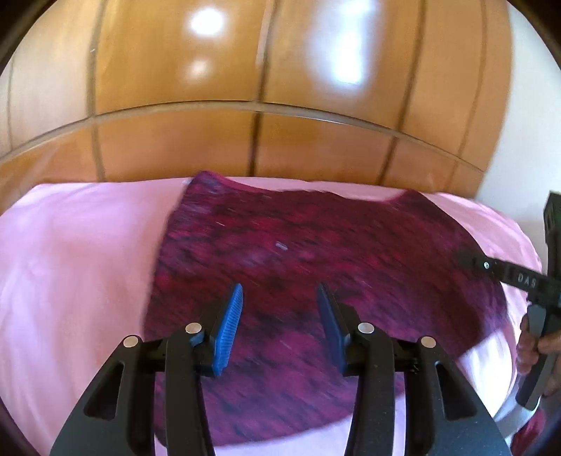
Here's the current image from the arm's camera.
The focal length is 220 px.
d(the surface at (x=122, y=176), the surface at (x=412, y=152)) = 80.7 centimeters
farther one between the surface at (x=125, y=228) and the surface at (x=412, y=152) = The surface at (x=412, y=152)
the surface at (x=251, y=176) ↔ the surface at (x=347, y=311) distance = 46.2 centimeters
distance from camera to the surface at (x=122, y=176) = 39.7 centimeters
straight-line distance the surface at (x=196, y=127) to the surface at (x=125, y=228) = 25.8 centimeters
the surface at (x=208, y=155) camera range = 44.3 centimeters
